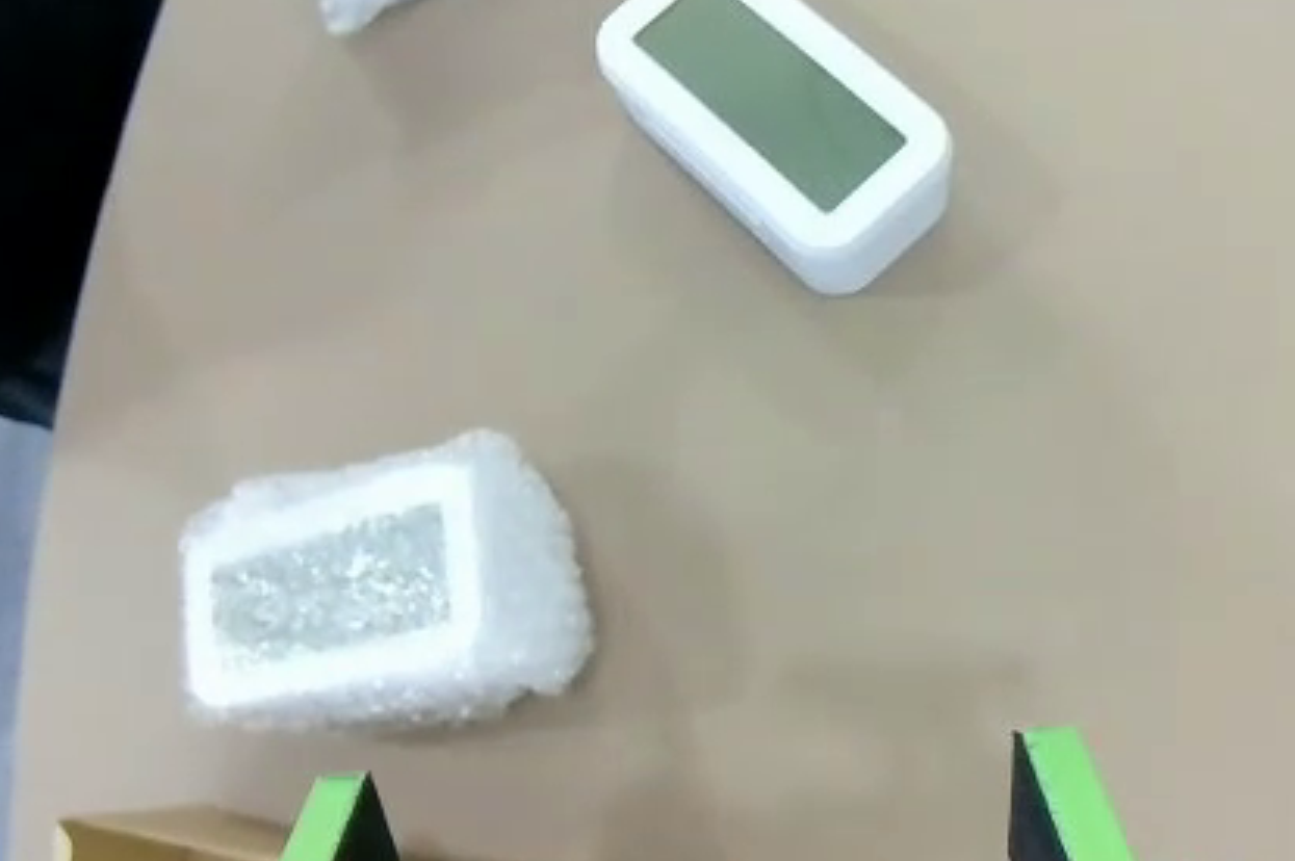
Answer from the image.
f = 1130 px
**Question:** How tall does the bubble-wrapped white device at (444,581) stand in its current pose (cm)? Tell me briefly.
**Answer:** It stands 7.3 centimetres high.

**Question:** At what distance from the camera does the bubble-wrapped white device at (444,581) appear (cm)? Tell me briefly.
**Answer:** Its depth is about 35.7 centimetres.

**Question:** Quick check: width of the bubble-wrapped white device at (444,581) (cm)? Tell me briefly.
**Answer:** Best guess: 8.9 centimetres.

